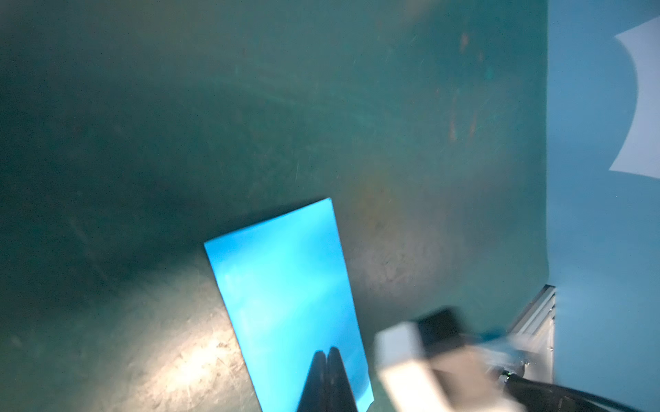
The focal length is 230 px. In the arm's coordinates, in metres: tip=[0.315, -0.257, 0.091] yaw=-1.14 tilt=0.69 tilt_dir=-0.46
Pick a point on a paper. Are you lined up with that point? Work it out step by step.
Paper: at (285, 285)
Where the gripper would land if lowered straight down: (261, 288)
Offset right in the picture ≈ 0.018 m
Offset up in the picture ≈ -0.002 m
Picture right, in the arm's axes = (cos(yaw), sin(yaw)) = (cos(-1.14), sin(-1.14)) = (0.418, -0.909)
Picture up, in the arm's axes = (-sin(yaw), cos(yaw)) = (0.909, 0.418)
Move = offset right × picture right + offset up × picture up = 0.018 × (0.418, -0.909) + (-0.002) × (0.909, 0.418) = (0.006, -0.017) m
New position = tip + move = (0.315, -0.257) + (0.006, -0.017) = (0.321, -0.274) m
Length of the move = √(0.006² + (-0.017)²) = 0.018 m
Lined up (within 0.02 m)? 0.018 < 0.02, so yes
